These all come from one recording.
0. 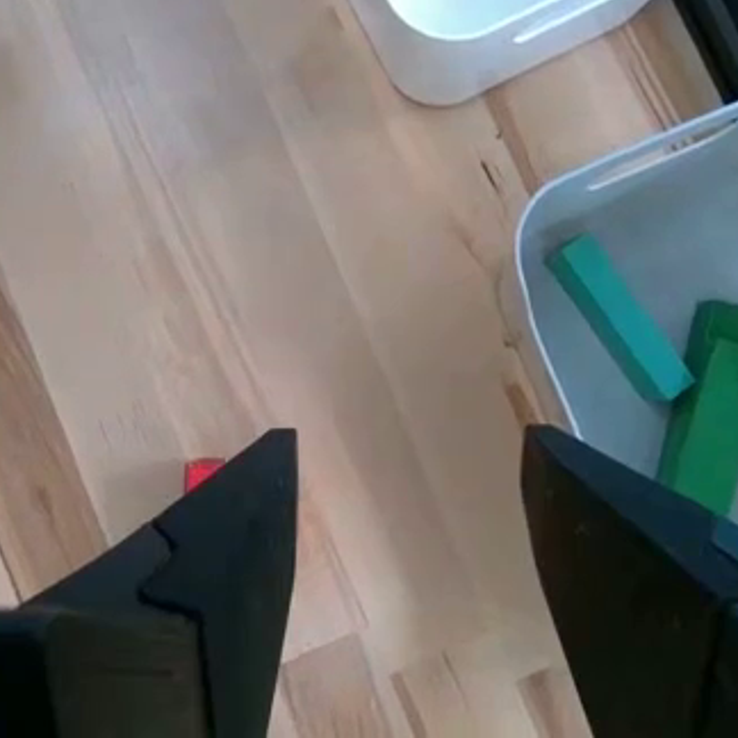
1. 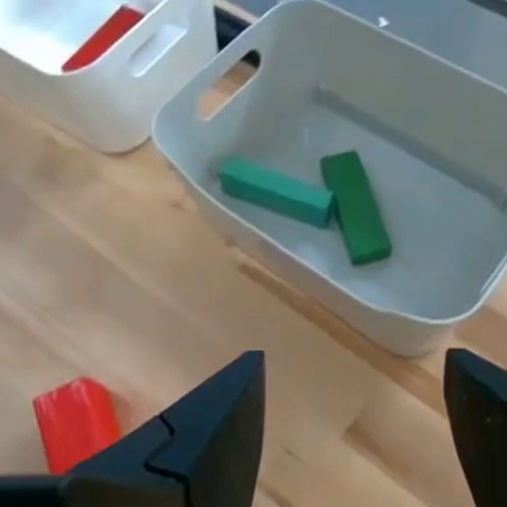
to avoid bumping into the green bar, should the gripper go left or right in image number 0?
left
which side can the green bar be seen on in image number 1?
right
